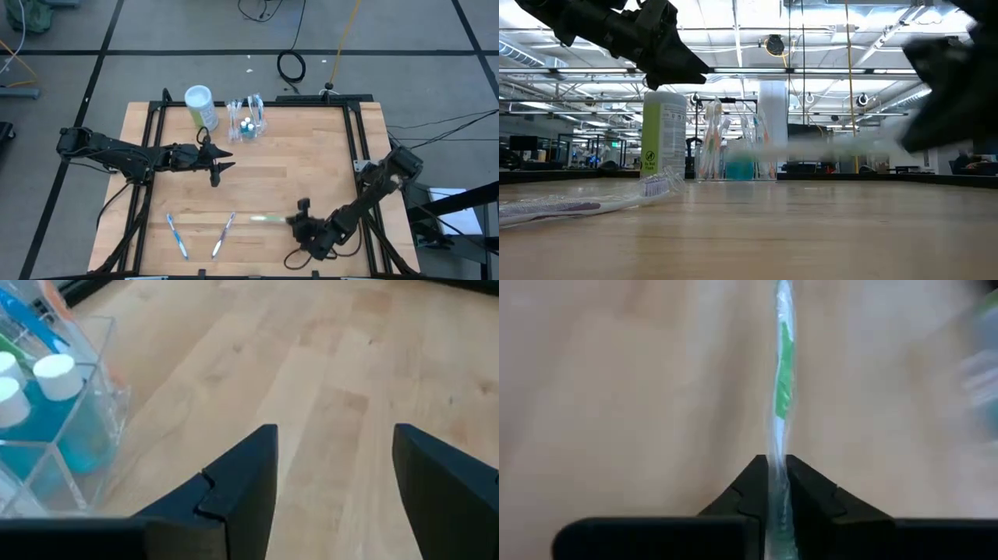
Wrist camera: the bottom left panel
The forward distance from the fingertips along the gripper's pointing direction to the toothbrushing station at [3, 409] is 9.0 cm.
In the photo, the toothbrushing station at [3, 409] is found to the left of the gripper.
